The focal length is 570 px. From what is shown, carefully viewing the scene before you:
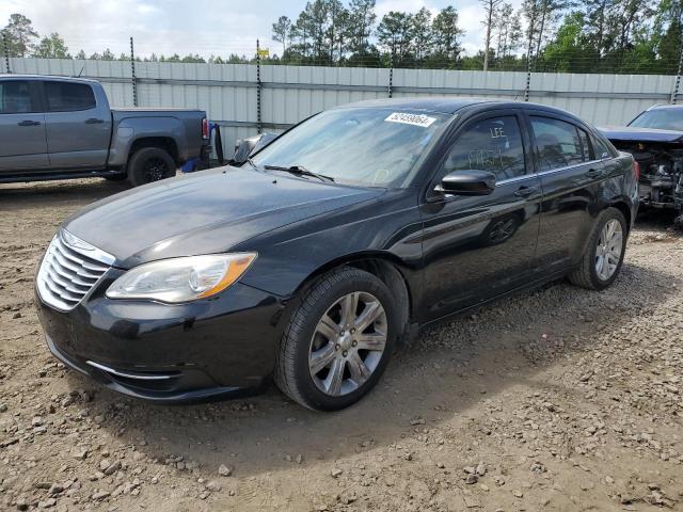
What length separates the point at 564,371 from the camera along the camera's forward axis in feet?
11.7

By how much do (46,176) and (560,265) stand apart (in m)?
7.81

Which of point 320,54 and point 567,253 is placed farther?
point 320,54

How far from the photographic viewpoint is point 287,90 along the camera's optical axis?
14.1 m

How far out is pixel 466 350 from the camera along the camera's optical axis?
3.81 meters

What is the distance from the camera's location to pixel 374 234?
9.91 feet

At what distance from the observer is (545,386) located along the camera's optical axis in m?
3.38

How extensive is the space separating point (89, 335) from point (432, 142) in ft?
7.11

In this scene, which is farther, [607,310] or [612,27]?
[612,27]

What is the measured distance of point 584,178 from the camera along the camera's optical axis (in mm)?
4500

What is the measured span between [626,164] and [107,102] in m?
7.79

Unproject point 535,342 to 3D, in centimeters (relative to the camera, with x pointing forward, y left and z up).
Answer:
(397, -134, -60)

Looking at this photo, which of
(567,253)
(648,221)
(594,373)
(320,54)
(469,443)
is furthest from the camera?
(320,54)

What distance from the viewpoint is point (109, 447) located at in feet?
8.69

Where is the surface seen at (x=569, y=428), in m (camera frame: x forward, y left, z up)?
(2.96, -1.17, -0.89)

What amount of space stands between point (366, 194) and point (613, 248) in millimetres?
2956

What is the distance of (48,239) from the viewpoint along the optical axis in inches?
254

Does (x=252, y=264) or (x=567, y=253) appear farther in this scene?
(x=567, y=253)

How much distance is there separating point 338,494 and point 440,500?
42 cm

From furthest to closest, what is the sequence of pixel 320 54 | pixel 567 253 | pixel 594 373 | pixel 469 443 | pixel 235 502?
pixel 320 54 → pixel 567 253 → pixel 594 373 → pixel 469 443 → pixel 235 502

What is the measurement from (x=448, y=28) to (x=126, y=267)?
178 ft

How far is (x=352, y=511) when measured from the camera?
232 centimetres

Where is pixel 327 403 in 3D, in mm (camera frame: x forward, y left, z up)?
(2906, 73, -749)
